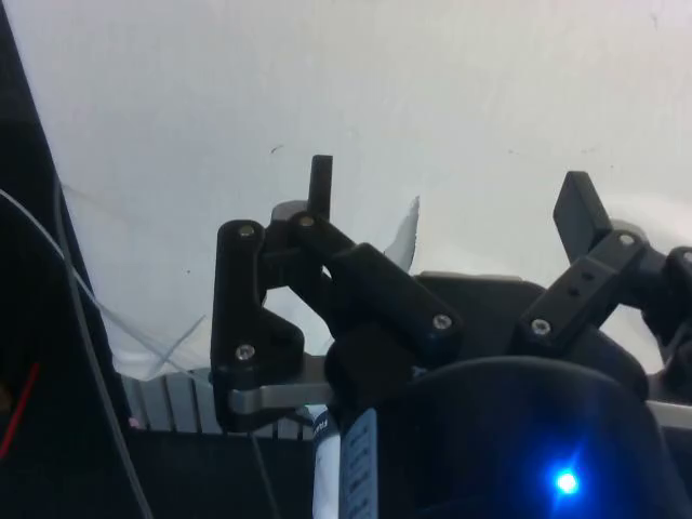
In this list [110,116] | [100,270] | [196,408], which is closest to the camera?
[110,116]

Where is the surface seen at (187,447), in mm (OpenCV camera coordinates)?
(-259, 285, 1068)

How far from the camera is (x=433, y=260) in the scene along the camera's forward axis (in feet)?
2.472

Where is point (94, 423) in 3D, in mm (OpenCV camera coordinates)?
(-394, 237, 1032)

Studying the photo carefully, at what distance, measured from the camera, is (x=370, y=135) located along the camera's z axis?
636 millimetres

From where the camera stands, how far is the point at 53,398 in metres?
1.038

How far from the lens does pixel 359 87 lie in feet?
1.965

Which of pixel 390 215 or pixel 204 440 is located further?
pixel 204 440

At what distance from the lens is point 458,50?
57.1 cm

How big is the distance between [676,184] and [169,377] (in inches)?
27.63

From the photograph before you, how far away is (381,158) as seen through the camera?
65.5 centimetres

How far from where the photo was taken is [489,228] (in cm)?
71.6

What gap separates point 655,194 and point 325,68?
358 millimetres

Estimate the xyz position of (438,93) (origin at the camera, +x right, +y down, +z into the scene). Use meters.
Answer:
(0.082, -0.162, 0.601)

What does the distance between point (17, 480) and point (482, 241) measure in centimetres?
77.8

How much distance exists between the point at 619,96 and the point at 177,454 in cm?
83.1

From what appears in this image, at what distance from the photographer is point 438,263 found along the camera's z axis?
75.6 centimetres

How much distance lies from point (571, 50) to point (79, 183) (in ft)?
1.635

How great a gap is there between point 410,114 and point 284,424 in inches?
23.70

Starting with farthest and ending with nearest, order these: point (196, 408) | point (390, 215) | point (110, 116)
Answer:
point (196, 408), point (390, 215), point (110, 116)

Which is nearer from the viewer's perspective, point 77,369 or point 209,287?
point 209,287

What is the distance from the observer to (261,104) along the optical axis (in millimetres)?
616
